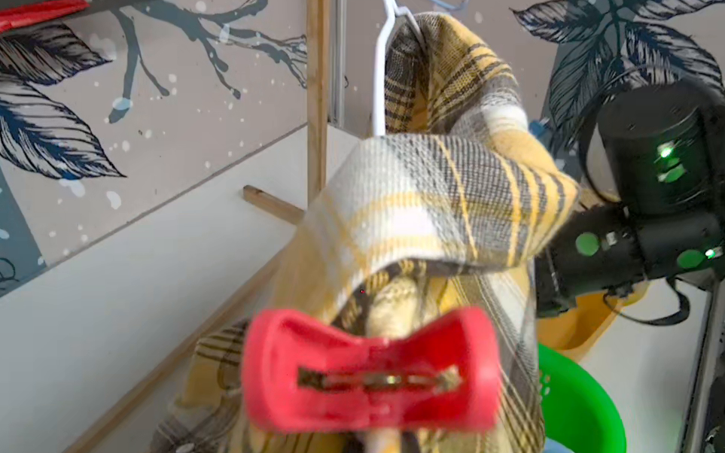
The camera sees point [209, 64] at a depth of 818 millimetres.
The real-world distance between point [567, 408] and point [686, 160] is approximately 255 millimetres.
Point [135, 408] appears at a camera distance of 531 millimetres.
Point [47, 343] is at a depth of 586 millimetres.
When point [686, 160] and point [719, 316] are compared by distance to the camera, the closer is point [686, 160].
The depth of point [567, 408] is 471 millimetres.
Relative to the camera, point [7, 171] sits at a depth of 631 millimetres.
